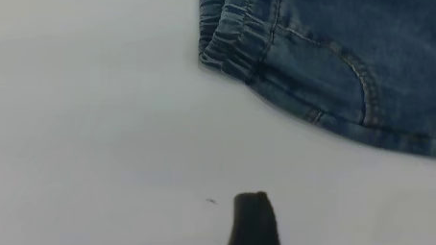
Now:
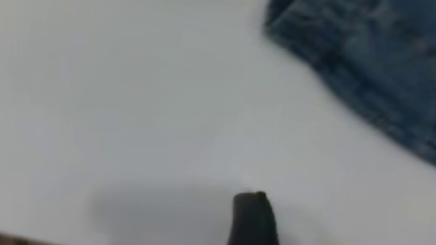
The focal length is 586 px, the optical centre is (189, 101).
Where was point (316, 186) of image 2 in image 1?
[269, 180]
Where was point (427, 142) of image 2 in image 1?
[358, 125]
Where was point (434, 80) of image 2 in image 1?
[351, 72]
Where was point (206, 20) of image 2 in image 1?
[150, 60]
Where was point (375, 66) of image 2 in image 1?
[299, 69]
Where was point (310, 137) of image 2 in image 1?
[257, 140]
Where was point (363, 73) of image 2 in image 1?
[290, 76]
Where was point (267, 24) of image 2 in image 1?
[201, 54]
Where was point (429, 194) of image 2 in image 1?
[371, 171]
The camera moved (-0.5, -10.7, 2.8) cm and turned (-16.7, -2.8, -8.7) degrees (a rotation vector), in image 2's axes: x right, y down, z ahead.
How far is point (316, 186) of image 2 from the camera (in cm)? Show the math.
Match in image 1: (269, 180)
Lens distortion: small
Without the rotation = (269, 180) rotated by (16.7, 2.8, 8.7) degrees = (299, 22)
Disparity in y = 22 − 186 = -164 px
Pixels from centre = 22 − 101 = -79 px
Depth = (focal length × move down − pixels from centre × move ahead) ÷ disparity = (586 × (-10.7) − (-79) × 2.8) ÷ (-164) = (-6270.2 − (-221.2)) ÷ (-164) = -6049 ÷ (-164) = 36.9 cm
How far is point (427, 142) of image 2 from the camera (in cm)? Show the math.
Match in image 1: (358, 125)
Lens distortion: small
Without the rotation = (358, 125) rotated by (16.7, 2.8, 8.7) degrees = (402, -20)
Disparity in y = -20 − 142 = -162 px
Pixels from centre = -20 − 101 = -121 px
Depth = (focal length × move down − pixels from centre × move ahead) ÷ disparity = (586 × (-10.7) − (-121) × 2.8) ÷ (-162) = (-6270.2 − (-338.8)) ÷ (-162) = -5931.4 ÷ (-162) = 36.6 cm
